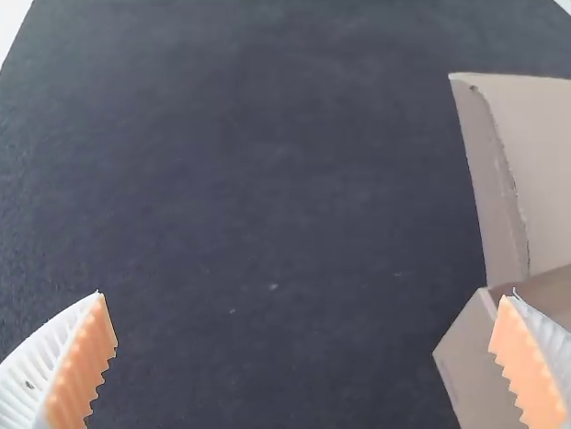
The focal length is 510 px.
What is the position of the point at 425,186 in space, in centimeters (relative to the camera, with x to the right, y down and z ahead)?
(12.4, -2.5, 44.0)

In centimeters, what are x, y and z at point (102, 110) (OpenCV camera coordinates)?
(-18.6, -10.6, 47.1)

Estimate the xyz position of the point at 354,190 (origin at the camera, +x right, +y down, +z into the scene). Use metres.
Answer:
(0.058, -0.021, 0.429)

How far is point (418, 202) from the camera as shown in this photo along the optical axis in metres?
0.427

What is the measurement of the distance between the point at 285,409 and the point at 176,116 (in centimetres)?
29.5

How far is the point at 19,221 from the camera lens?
0.374 m

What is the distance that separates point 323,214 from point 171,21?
0.360 meters

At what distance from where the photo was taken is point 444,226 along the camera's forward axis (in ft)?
1.351

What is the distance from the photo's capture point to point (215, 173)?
427 mm

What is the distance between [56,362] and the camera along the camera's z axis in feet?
0.316

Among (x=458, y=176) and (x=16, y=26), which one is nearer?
(x=458, y=176)

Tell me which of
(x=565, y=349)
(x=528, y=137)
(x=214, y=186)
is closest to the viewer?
(x=565, y=349)

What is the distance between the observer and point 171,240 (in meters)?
0.378

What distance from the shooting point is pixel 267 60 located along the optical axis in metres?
0.547

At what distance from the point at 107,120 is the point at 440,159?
0.327m

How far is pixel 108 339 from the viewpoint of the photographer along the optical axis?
0.124 meters

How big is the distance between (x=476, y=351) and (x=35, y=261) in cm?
32.4

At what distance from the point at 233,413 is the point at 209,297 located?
0.287ft

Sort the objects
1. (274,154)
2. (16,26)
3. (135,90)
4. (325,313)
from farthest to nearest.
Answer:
(16,26), (135,90), (274,154), (325,313)

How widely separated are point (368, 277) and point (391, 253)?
31 millimetres

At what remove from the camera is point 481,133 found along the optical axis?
0.234m

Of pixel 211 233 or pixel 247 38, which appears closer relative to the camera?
pixel 211 233

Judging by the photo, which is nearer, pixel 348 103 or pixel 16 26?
pixel 348 103
